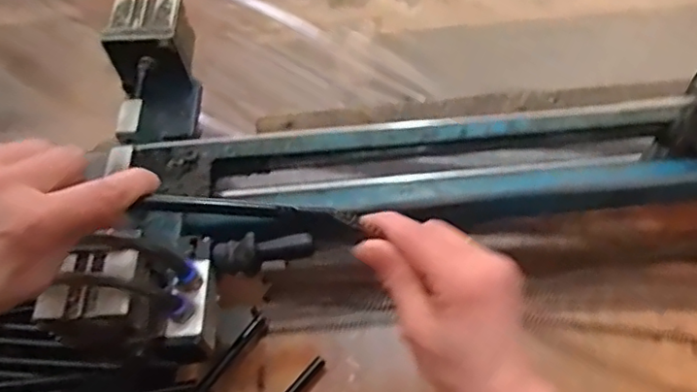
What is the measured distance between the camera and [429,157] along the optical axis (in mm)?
521

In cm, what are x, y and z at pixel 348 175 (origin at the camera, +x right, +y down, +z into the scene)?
(0.2, -1.9, 52.8)

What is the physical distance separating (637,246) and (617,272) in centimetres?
3.1

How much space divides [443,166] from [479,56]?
7.33 inches

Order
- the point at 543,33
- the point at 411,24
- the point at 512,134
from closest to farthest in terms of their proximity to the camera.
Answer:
the point at 512,134
the point at 543,33
the point at 411,24

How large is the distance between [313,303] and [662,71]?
46.7 centimetres

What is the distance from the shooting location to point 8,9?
758mm

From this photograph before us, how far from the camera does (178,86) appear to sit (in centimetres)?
51.8

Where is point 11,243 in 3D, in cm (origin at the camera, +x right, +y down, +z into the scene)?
(-14.8, 2.0, 29.4)

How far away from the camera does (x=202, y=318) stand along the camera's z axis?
405 mm

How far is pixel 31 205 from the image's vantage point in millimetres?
304

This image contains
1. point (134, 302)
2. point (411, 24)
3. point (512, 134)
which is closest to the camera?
point (134, 302)

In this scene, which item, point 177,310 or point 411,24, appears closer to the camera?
point 177,310

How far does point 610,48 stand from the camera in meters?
0.629

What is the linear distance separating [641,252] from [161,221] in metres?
0.406

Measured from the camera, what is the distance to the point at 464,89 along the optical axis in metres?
0.648

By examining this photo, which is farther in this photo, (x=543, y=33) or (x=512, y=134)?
(x=543, y=33)

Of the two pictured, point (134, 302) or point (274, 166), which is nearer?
point (134, 302)

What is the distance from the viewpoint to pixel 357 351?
1.667ft

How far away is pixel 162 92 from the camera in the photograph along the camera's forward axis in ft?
1.664

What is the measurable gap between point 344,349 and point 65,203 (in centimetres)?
26.8

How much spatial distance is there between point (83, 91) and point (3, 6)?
0.485 feet

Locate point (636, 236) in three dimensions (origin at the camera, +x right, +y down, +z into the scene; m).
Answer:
(0.265, 0.037, 0.534)
